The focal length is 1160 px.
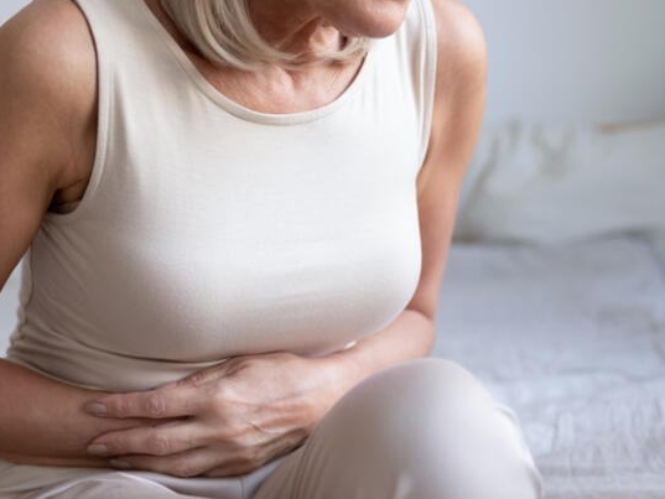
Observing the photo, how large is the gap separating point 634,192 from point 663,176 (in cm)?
8

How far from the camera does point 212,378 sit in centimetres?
97

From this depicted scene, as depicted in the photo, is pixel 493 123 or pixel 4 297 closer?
pixel 4 297

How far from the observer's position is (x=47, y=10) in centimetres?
90

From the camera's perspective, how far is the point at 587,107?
315 centimetres

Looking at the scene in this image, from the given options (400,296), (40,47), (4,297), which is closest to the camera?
(40,47)

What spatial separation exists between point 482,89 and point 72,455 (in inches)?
22.3

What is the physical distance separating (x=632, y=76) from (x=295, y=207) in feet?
7.70

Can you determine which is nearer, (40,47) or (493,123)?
(40,47)

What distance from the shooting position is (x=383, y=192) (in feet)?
3.44

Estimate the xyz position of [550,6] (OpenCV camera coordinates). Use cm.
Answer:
(57, -64, 312)

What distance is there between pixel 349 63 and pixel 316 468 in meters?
0.41

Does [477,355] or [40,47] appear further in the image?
[477,355]

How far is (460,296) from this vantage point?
2.30 metres

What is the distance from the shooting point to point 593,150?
9.12ft

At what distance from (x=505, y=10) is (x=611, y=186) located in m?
0.66

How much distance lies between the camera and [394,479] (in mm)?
779

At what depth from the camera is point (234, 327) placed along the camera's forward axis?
956 mm

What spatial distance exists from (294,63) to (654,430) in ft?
1.92

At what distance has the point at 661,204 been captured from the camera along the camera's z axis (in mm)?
2715

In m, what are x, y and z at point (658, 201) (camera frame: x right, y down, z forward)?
(0.74, -0.11, 2.71)

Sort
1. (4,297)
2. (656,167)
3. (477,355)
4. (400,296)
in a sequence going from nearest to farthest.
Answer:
(400,296)
(477,355)
(4,297)
(656,167)

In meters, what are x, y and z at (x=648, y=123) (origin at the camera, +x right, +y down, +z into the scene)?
(0.82, -0.33, 3.08)
